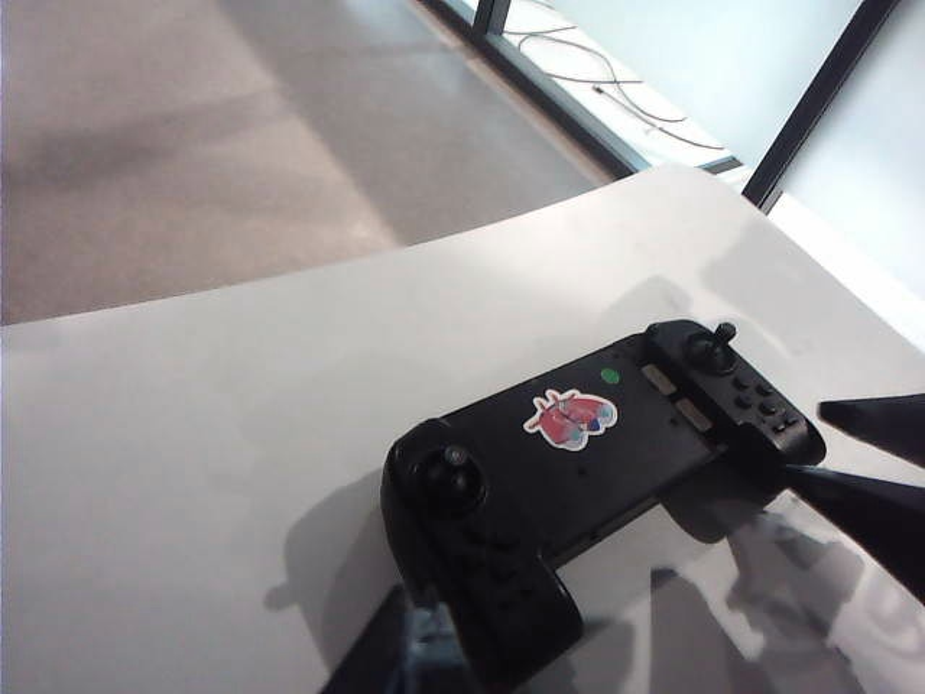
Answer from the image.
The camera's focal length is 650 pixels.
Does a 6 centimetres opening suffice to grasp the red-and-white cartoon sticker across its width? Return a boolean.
True

